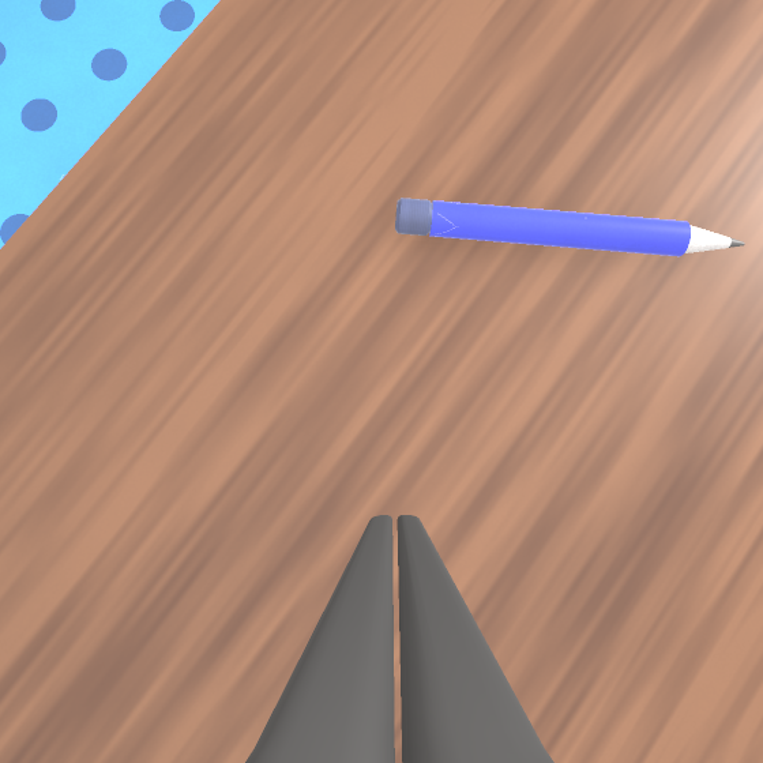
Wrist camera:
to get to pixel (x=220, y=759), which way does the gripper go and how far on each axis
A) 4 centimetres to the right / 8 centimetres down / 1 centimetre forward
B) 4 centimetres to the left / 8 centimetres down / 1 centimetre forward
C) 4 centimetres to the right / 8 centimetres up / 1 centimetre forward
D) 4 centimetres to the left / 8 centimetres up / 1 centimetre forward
B

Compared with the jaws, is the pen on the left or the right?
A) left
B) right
B

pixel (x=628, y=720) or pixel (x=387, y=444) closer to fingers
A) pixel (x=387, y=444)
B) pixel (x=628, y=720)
A

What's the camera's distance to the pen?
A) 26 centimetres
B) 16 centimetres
B

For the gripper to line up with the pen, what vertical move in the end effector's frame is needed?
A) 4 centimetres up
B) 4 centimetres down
A

